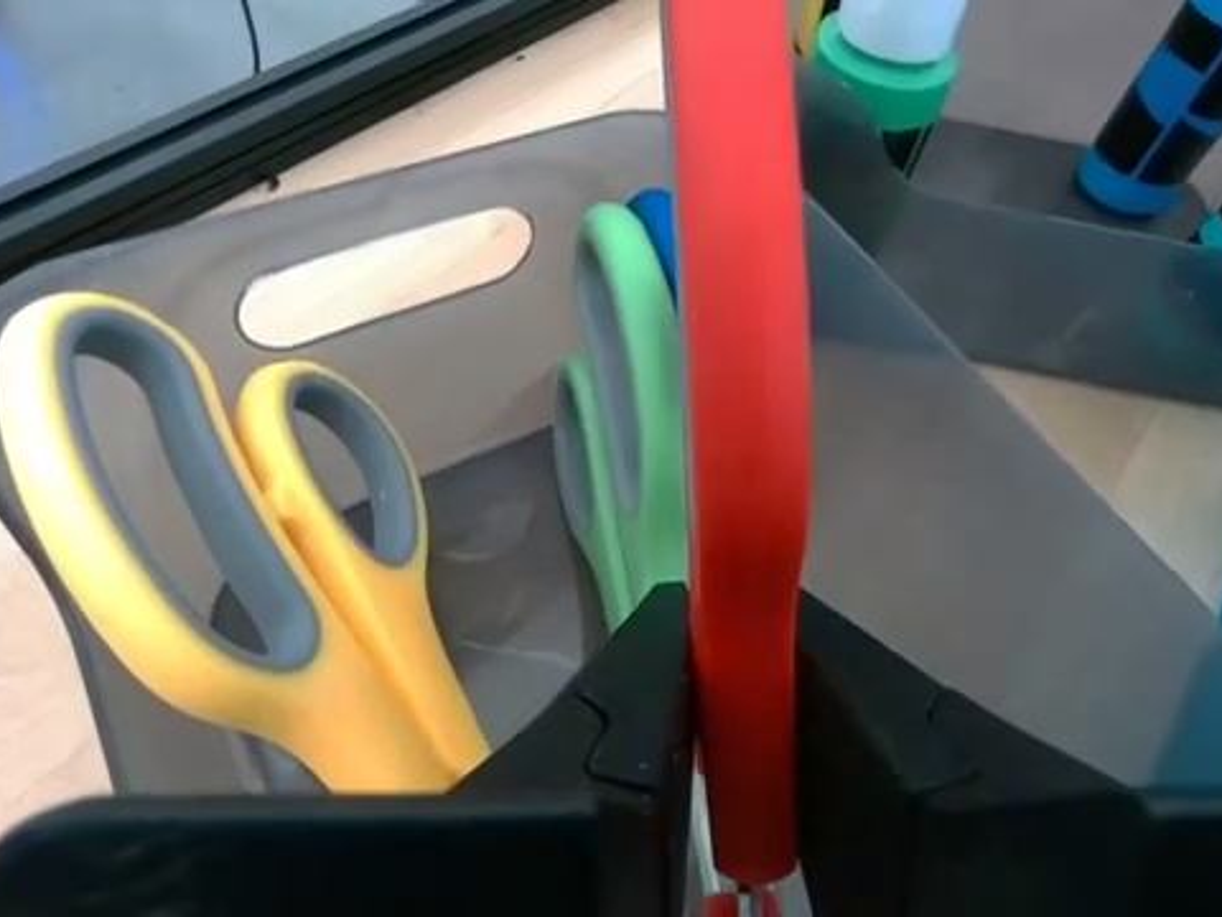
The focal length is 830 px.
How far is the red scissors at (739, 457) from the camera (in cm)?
6.8
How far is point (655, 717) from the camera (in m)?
0.069
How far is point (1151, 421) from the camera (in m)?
0.244
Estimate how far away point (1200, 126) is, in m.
0.257
